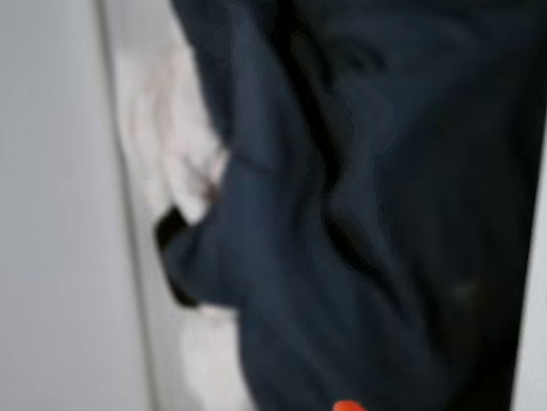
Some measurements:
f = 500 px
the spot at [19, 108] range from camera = 1191 millimeters.
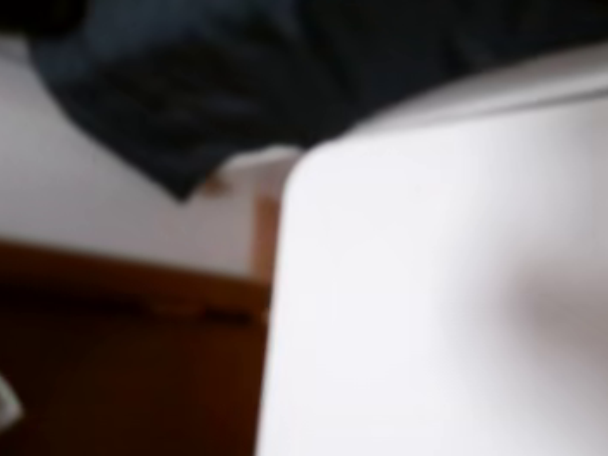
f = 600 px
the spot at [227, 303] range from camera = 931 millimeters.
